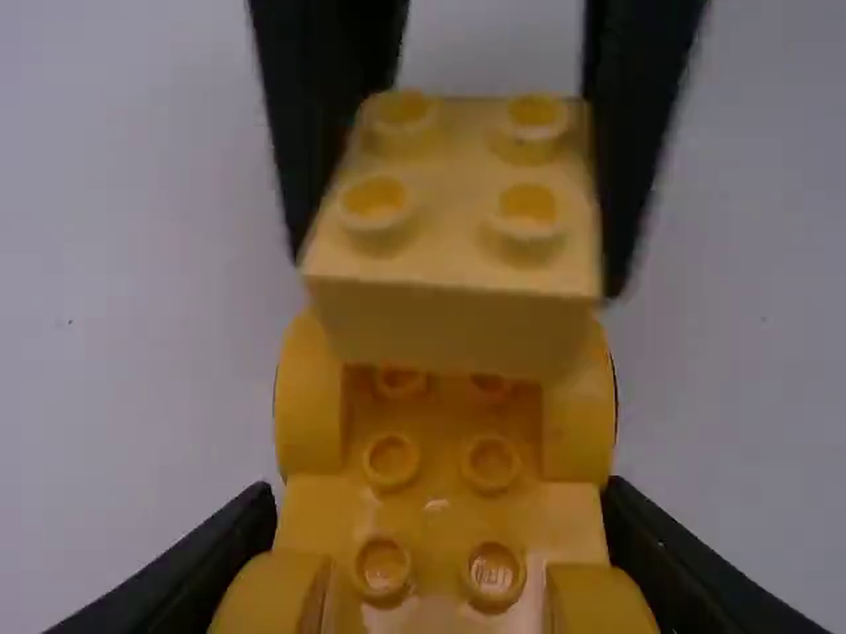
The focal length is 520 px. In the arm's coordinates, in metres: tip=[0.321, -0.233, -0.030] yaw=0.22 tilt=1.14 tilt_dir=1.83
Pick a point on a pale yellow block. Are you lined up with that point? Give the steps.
Pale yellow block: pixel (456, 297)
Spot straight below the gripper: (437, 509)
Error right in the image ≈ 0.007 m
Error up in the image ≈ 0.008 m
Image right, in the arm's axes = (cos(yaw), sin(yaw)) = (cos(0.22), sin(0.22)) = (0.976, 0.218)
Image up, in the arm's axes = (-sin(yaw), cos(yaw)) = (-0.218, 0.976)
Move = error right × image right + error up × image up = 0.007 × (0.976, 0.218) + 0.008 × (-0.218, 0.976) = (0.005, 0.009) m
Goal = tip + move = (0.321, -0.233) + (0.005, 0.009) = (0.326, -0.224) m
Length of the move = √(0.005² + 0.009²) = 0.010 m
Lined up (within 0.02 m)? 0.010 < 0.02, so yes
